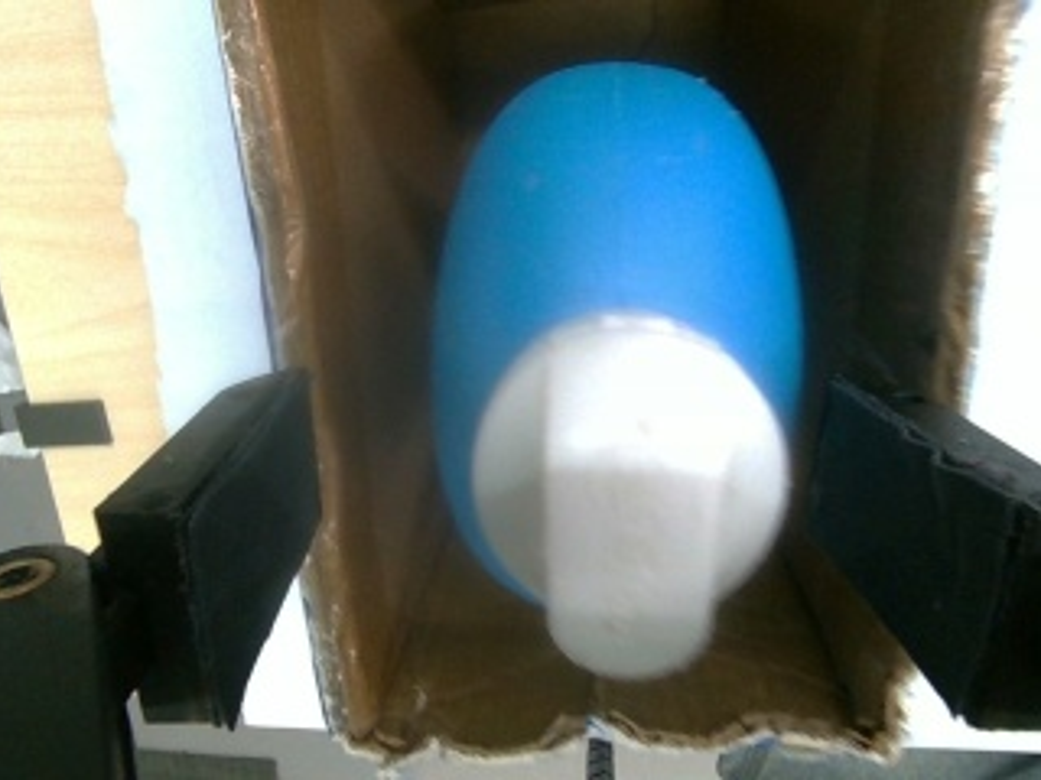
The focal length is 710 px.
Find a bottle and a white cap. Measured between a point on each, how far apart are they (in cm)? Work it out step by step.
Bottle: at (616, 329), depth ≈ 6.3 cm
White cap: at (629, 443), depth ≈ 5.7 cm
Gap in the image plane ≈ 1.0 cm
Depth gap = 6.3 - 5.7 = 0.6 cm
Straight-line distance = √(gap in the image plane² + depth gap²) = √(1.0² + 0.6²) = 1.2 cm
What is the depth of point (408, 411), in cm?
15.9
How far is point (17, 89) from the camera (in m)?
0.280
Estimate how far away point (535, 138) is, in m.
0.081
